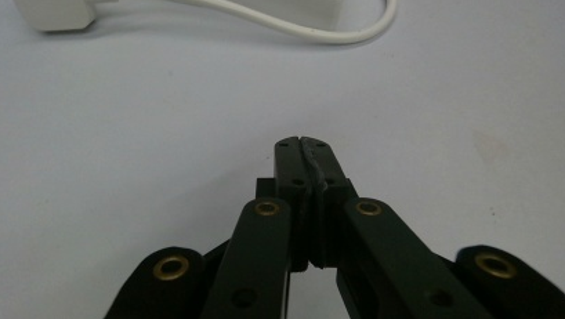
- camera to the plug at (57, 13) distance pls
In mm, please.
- 171 millimetres
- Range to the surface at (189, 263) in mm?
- 61 millimetres
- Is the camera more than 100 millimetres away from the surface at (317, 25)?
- yes
